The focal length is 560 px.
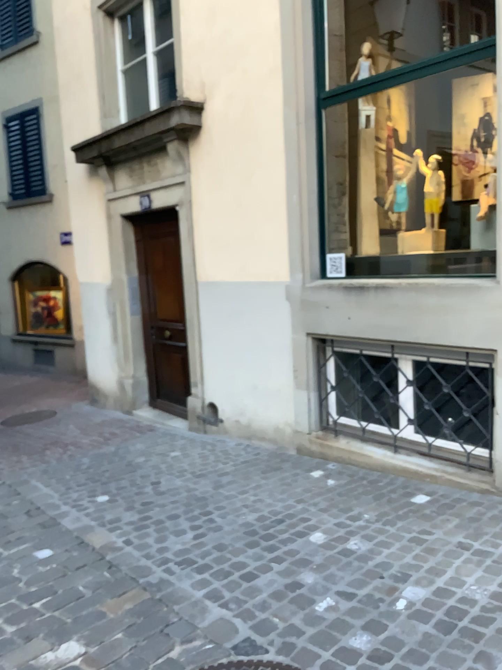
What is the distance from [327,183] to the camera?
478 cm

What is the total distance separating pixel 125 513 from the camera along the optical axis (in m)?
3.65

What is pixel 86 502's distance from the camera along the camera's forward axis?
3895 millimetres

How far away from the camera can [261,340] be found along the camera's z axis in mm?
4871

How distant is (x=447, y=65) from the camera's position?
3510mm

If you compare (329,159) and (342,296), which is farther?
(329,159)

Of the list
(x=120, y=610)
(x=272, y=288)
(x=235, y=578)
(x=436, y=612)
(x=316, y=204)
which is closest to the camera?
(x=436, y=612)

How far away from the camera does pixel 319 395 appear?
4547 mm

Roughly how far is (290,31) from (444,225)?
186cm

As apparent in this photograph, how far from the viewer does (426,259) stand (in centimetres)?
394

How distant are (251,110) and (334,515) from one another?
322 cm

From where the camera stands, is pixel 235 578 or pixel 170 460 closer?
pixel 235 578

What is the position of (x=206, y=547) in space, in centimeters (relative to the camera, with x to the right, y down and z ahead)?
(-24, 120, 307)

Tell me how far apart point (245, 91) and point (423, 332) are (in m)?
2.51

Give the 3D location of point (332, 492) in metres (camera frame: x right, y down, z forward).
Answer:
(0.53, 1.07, 3.66)

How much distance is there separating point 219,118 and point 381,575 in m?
3.91

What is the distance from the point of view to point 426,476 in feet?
12.2

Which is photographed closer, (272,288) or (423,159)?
(423,159)

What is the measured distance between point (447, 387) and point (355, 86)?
7.20 ft

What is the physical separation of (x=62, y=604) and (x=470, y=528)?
2.06 meters

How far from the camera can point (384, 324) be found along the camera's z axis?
385cm

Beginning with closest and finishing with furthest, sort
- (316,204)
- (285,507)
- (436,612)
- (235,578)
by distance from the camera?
1. (436,612)
2. (235,578)
3. (285,507)
4. (316,204)

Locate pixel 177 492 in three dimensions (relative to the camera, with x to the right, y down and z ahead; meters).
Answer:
(-0.51, 1.15, 3.95)
